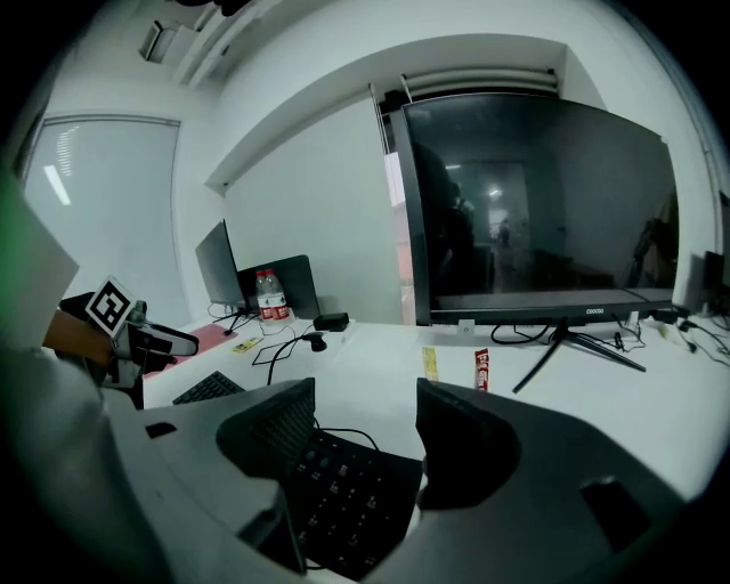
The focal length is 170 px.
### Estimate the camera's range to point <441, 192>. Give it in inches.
8.6

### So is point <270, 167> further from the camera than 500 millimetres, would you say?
Yes

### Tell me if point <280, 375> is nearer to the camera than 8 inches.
No

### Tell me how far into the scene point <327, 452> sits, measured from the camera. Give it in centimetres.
14.7

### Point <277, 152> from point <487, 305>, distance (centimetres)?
116.1

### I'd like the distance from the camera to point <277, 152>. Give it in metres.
0.732

